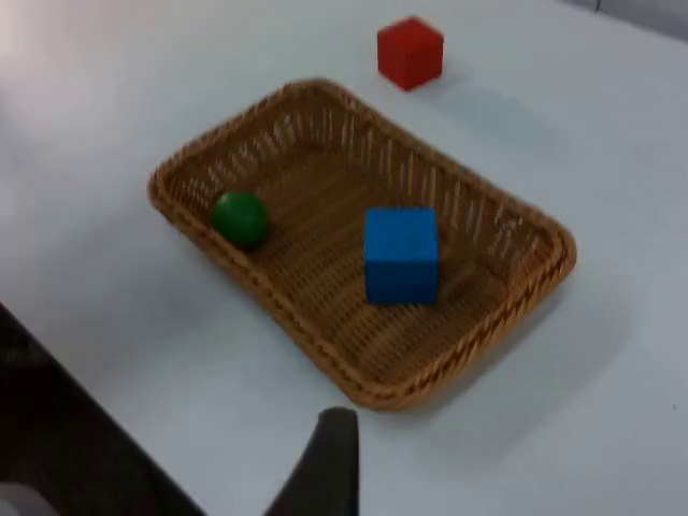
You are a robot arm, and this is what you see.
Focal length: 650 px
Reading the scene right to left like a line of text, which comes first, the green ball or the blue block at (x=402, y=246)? the blue block
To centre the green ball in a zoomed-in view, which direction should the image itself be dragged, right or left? right
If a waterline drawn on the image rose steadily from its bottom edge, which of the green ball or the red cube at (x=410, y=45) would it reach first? the green ball
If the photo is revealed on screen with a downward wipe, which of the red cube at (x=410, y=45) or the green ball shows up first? the red cube
